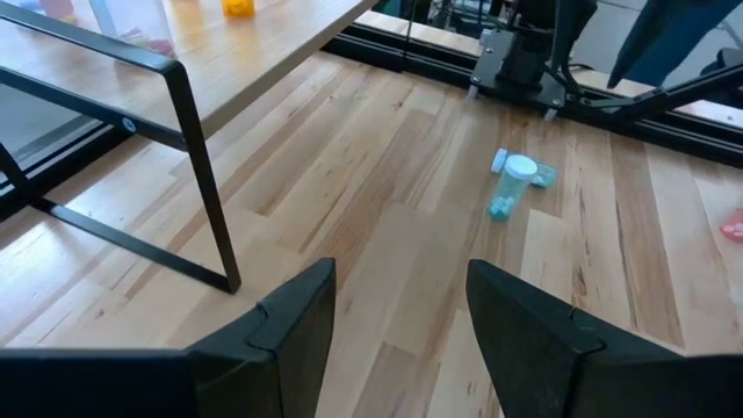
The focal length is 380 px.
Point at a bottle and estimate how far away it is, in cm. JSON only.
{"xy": [519, 172], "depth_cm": 32.6}
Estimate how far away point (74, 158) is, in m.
0.344
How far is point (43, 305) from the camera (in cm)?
26.2
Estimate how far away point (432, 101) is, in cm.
50.7
